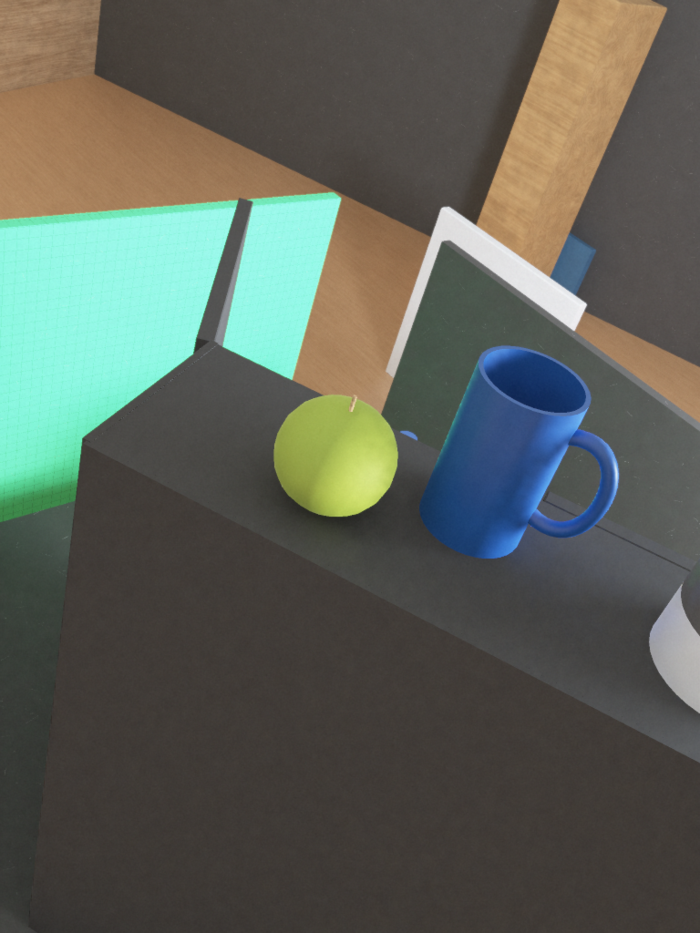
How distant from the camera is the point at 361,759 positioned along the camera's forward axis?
603 mm

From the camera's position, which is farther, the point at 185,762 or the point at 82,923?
the point at 82,923

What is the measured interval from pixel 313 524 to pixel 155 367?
1026mm

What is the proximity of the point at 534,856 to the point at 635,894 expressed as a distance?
6.1cm

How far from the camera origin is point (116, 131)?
4.736 meters

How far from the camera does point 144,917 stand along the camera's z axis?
826mm

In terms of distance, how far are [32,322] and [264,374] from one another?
765 millimetres

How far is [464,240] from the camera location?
319.5 cm

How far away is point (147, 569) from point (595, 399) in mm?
994

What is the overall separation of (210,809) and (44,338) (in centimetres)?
84.6

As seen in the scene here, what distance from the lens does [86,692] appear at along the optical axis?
68.9 centimetres

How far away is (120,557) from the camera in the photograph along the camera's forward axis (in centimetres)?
59.9

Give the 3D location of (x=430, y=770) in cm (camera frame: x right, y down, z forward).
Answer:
(5.0, 18.7, 58.2)

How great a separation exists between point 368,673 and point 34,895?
533 millimetres

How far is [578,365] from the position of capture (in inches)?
56.94

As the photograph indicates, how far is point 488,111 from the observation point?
4.330m

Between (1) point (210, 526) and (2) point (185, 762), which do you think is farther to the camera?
(2) point (185, 762)

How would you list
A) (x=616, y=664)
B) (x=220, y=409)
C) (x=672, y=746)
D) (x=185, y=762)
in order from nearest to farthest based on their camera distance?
1. (x=672, y=746)
2. (x=616, y=664)
3. (x=220, y=409)
4. (x=185, y=762)

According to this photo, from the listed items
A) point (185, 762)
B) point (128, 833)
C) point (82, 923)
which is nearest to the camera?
point (185, 762)

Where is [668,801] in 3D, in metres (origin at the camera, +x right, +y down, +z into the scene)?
(0.174, 0.183, 0.517)

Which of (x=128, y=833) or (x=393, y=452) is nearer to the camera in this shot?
(x=393, y=452)

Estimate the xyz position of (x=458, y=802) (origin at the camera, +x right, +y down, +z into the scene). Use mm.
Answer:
(67, 208, 586)

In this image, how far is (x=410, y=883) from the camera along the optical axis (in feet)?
2.125
